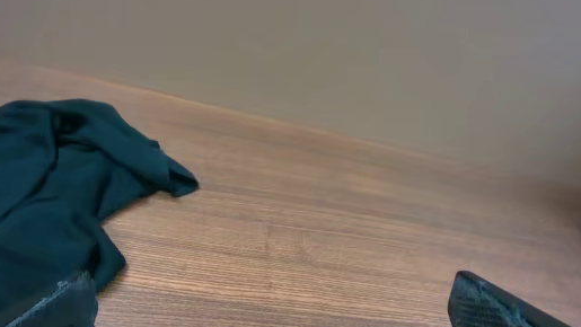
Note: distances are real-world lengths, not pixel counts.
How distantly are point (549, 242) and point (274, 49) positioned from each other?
50.0 centimetres

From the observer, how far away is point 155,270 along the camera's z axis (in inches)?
11.61

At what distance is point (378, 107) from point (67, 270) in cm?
53.2

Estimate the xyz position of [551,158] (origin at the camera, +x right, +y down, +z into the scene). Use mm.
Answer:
(515, -10, 740)

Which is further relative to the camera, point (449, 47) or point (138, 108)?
point (449, 47)

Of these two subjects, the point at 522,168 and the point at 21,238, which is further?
the point at 522,168

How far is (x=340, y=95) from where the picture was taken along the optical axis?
62.4cm

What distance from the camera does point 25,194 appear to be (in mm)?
291

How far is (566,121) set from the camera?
69.5 centimetres

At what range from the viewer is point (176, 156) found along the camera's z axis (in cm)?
44.3

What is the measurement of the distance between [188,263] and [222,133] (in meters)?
0.254

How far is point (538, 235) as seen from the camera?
1.820 ft

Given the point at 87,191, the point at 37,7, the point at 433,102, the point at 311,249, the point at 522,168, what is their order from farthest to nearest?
1. the point at 522,168
2. the point at 433,102
3. the point at 37,7
4. the point at 311,249
5. the point at 87,191

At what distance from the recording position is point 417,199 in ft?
1.759

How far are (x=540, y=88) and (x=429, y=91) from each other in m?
0.201

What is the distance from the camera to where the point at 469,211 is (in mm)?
554

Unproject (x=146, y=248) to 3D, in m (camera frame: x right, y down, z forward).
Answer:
(-0.124, 0.073, 0.310)

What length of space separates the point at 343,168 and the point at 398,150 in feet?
0.579

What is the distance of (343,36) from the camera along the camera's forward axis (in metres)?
0.570

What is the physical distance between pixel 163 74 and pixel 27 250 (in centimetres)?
39.4

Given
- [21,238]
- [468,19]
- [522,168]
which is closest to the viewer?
[21,238]

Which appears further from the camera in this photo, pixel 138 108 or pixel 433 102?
pixel 433 102

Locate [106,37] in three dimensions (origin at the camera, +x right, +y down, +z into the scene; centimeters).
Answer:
(-27.8, -19.0, 53.6)
